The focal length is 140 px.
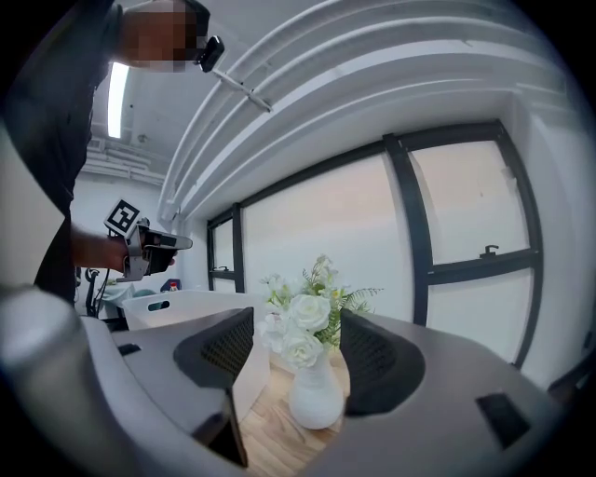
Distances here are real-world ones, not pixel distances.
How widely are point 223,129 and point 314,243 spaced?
3.495 ft

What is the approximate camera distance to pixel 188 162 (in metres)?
1.110

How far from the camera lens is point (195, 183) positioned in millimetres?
1341

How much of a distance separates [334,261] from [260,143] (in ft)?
3.562

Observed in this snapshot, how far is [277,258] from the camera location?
126.0 cm

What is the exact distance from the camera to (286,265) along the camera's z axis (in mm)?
1195

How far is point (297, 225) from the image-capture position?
1147 mm

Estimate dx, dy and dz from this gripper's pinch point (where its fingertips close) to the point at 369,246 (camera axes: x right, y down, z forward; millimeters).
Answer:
(460, -26, 726)

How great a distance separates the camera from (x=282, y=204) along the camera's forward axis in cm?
125.4

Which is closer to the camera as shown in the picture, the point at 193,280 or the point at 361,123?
the point at 361,123

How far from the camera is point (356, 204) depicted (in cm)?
88.7

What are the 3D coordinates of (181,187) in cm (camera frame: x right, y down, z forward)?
(-138.3, -64.8, 133.6)

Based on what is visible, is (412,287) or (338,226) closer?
(412,287)

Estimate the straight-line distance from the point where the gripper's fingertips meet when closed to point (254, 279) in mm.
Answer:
1436

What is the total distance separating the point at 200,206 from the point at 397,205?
218.9 cm

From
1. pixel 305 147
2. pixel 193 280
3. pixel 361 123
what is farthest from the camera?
pixel 193 280

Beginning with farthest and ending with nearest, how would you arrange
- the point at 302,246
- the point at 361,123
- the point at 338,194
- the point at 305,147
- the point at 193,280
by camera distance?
1. the point at 193,280
2. the point at 302,246
3. the point at 338,194
4. the point at 305,147
5. the point at 361,123

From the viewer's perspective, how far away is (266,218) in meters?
1.363

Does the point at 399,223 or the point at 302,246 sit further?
the point at 302,246

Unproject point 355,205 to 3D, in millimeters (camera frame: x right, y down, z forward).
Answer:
(388, -246, 891)

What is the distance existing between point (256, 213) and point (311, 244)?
0.743 m

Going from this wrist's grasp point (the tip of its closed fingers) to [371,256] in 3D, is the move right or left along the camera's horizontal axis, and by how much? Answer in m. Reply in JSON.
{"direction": "right", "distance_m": 0.469}

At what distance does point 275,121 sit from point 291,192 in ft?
1.891

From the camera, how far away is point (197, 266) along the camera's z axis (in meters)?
1.869

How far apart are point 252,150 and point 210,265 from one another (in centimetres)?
175.6

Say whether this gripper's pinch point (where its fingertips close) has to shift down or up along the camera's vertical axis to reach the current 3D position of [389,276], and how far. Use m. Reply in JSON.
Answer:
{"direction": "down", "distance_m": 0.153}

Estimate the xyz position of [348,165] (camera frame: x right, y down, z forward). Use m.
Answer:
(0.373, -0.559, 0.918)
